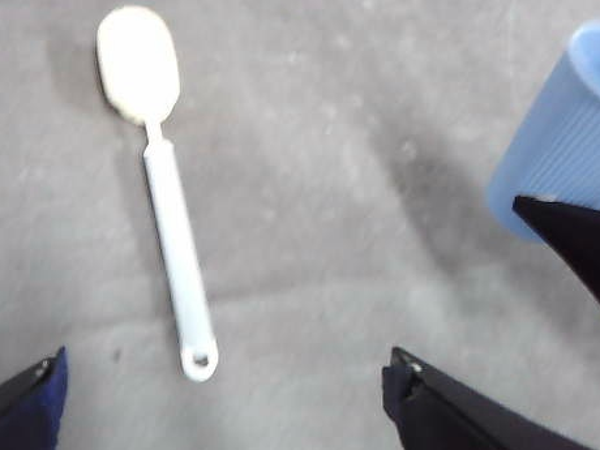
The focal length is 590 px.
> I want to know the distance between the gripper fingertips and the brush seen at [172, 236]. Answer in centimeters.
24.1
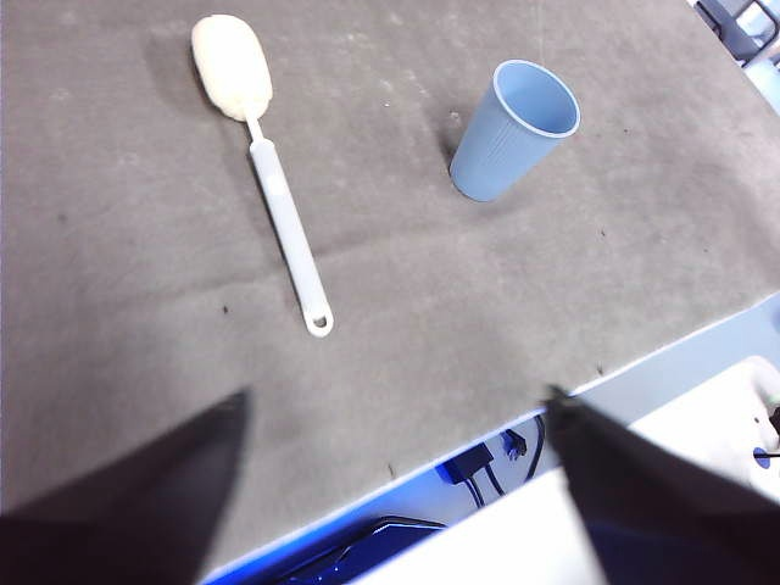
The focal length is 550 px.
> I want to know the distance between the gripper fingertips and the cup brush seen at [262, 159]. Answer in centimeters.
34.4
